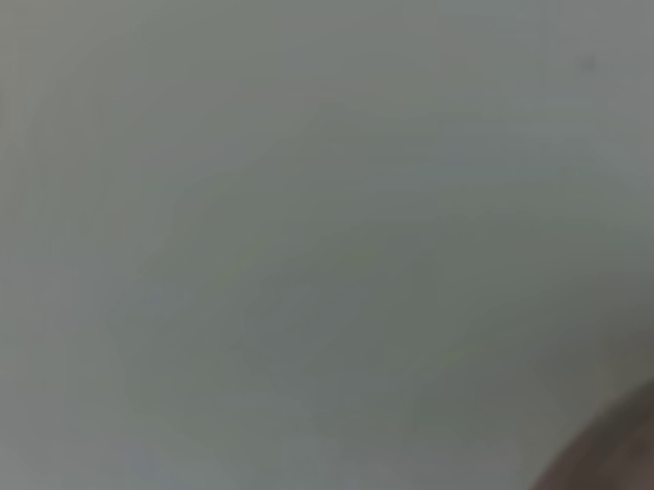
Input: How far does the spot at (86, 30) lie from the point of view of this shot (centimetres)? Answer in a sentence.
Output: The spot at (86, 30) sits 15.0 cm from the camera.
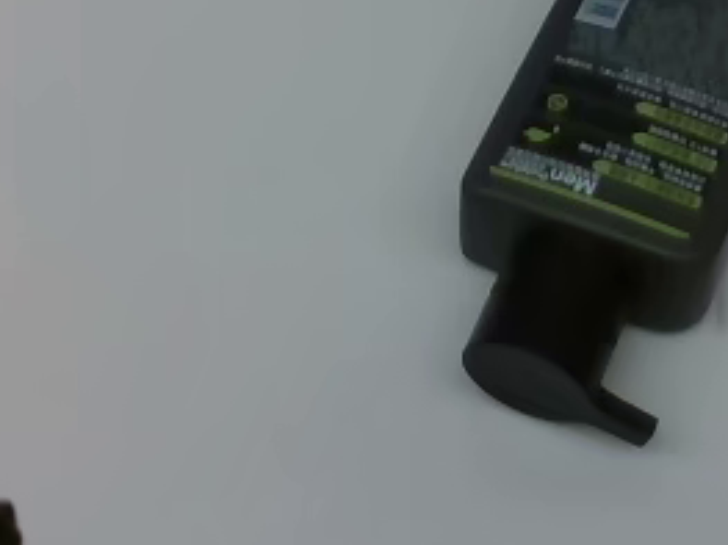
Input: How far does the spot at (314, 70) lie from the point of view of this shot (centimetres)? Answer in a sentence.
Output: The spot at (314, 70) sits 46.0 cm from the camera.
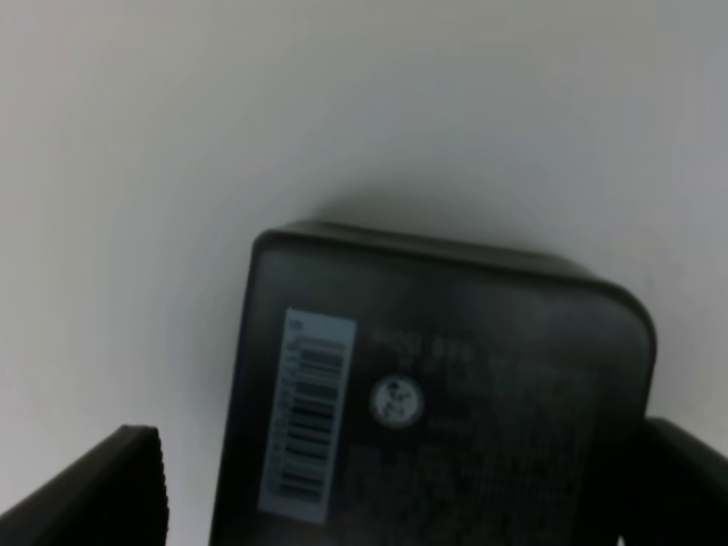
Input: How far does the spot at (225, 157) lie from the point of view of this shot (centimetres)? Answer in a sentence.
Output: The spot at (225, 157) sits 13.7 cm from the camera.
